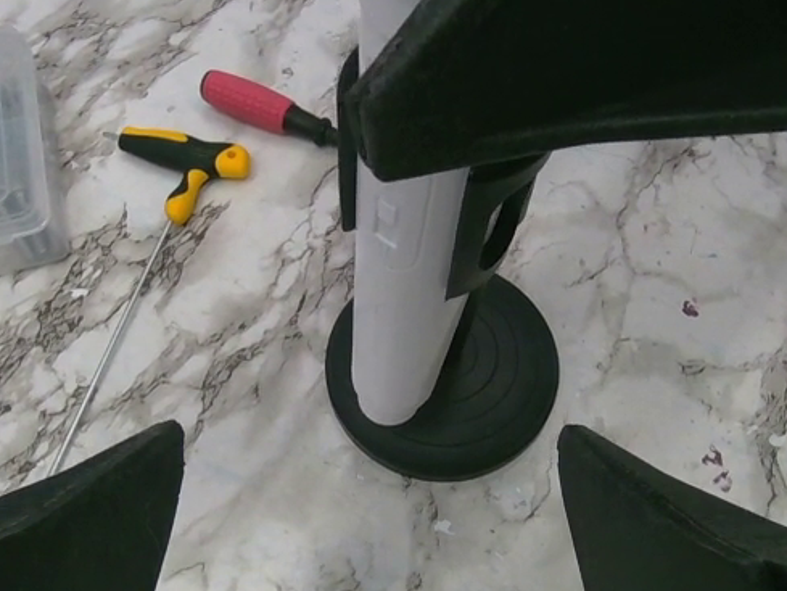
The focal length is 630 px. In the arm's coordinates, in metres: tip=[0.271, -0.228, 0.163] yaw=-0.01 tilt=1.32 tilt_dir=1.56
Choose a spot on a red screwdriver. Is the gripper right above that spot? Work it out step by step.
Red screwdriver: at (255, 103)
Spot straight below the gripper: (384, 545)
Offset right in the image ≈ -0.075 m
Offset up in the image ≈ 0.239 m
Image right, in the arm's axes = (cos(yaw), sin(yaw)) = (cos(-0.01), sin(-0.01)) = (1.000, -0.010)
Image up, in the arm's axes = (-sin(yaw), cos(yaw)) = (0.010, 1.000)
Move = offset right · image right + offset up · image up = -0.075 · (1.000, -0.010) + 0.239 · (0.010, 1.000) = (-0.073, 0.240) m
New position = tip + move = (0.271, -0.228) + (-0.073, 0.240) = (0.198, 0.012) m
Length of the move = √((-0.073)² + 0.240²) = 0.251 m
Lined up (within 0.02 m)? 0.251 ≥ 0.02, so no
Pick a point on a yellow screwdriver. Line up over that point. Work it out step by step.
Yellow screwdriver: at (201, 160)
Spot straight below the gripper: (384, 545)
Offset right in the image ≈ -0.102 m
Offset up in the image ≈ 0.203 m
Image right, in the arm's axes = (cos(yaw), sin(yaw)) = (cos(-0.01), sin(-0.01)) = (1.000, -0.010)
Image up, in the arm's axes = (-sin(yaw), cos(yaw)) = (0.010, 1.000)
Move = offset right · image right + offset up · image up = -0.102 · (1.000, -0.010) + 0.203 · (0.010, 1.000) = (-0.100, 0.204) m
New position = tip + move = (0.271, -0.228) + (-0.100, 0.204) = (0.171, -0.024) m
Length of the move = √((-0.100)² + 0.204²) = 0.227 m
Lined up already (within 0.02 m)? 0.227 ≥ 0.02, so no
